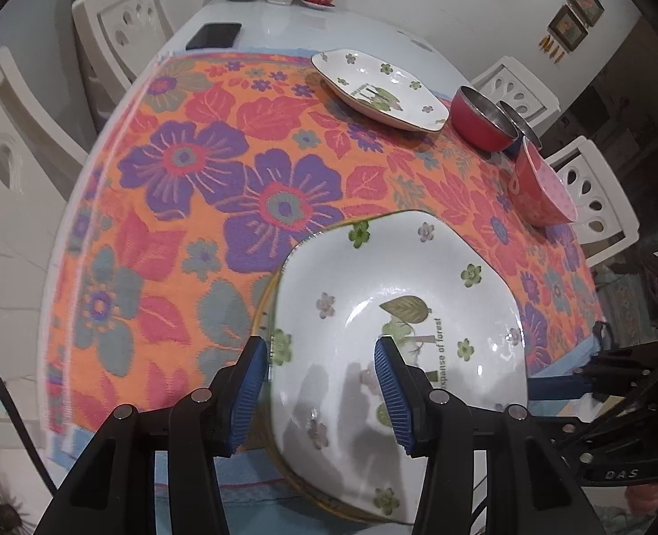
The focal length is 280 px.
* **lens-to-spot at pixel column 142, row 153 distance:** 0.18 m.
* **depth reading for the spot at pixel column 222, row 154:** 0.21 m.
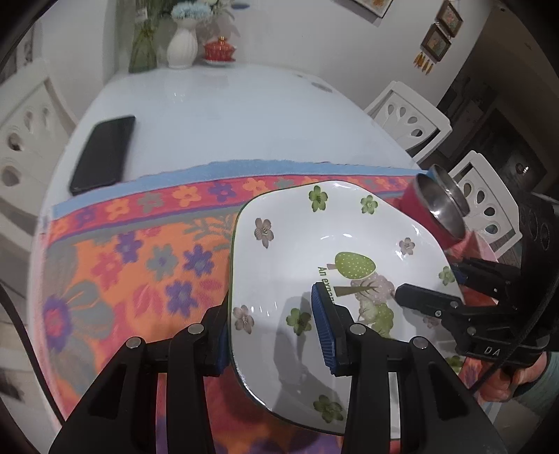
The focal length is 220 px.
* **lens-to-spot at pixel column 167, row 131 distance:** 0.26 m.
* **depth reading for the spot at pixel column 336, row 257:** 0.16 m.
